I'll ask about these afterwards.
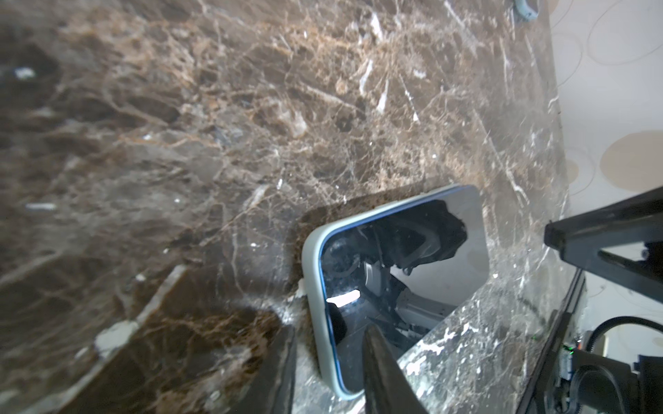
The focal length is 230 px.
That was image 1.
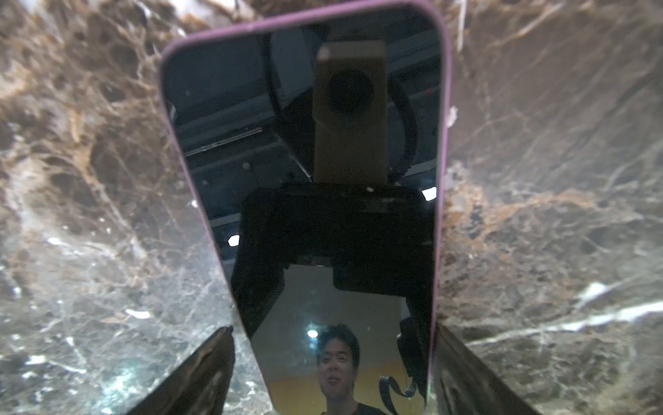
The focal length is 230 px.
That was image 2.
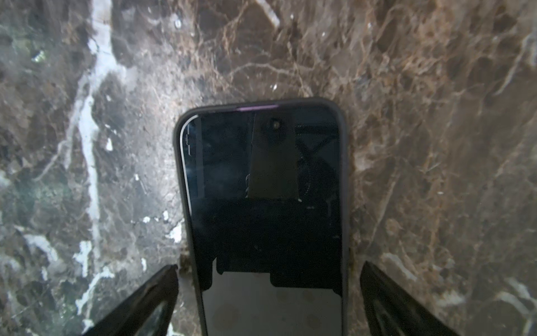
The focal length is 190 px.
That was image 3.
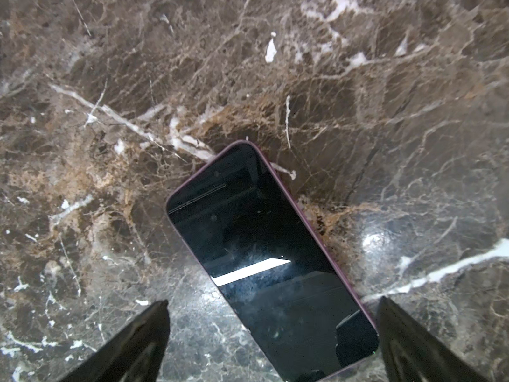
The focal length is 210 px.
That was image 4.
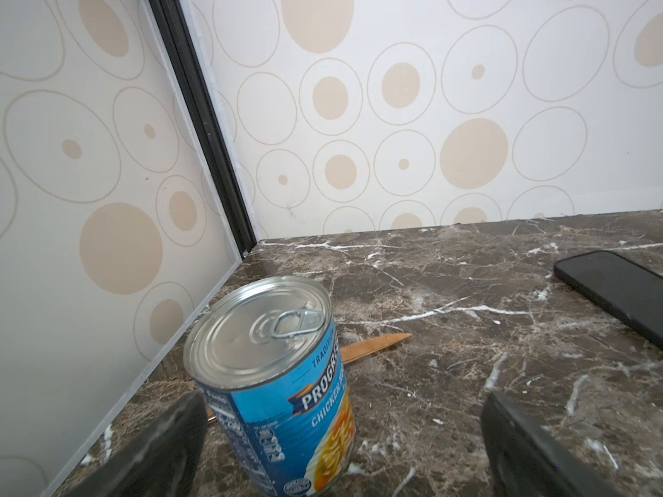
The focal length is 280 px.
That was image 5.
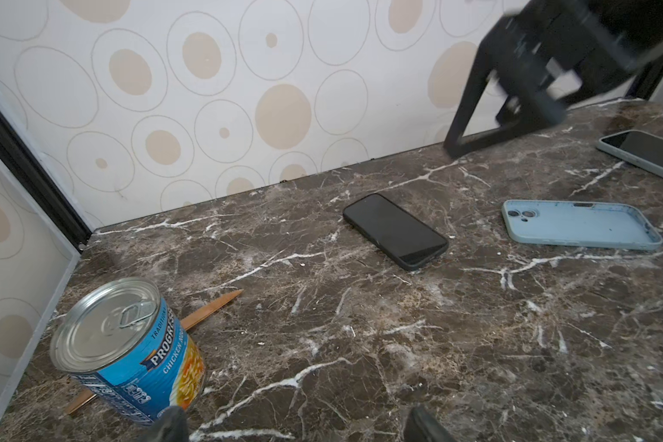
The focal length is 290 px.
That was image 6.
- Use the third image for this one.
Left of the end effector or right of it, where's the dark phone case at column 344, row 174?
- Right
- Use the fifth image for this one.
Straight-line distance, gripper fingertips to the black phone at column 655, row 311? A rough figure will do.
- ~13 inches
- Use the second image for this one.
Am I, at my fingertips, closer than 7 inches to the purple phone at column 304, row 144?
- Yep
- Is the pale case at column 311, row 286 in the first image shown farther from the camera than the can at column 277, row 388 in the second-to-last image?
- Nope
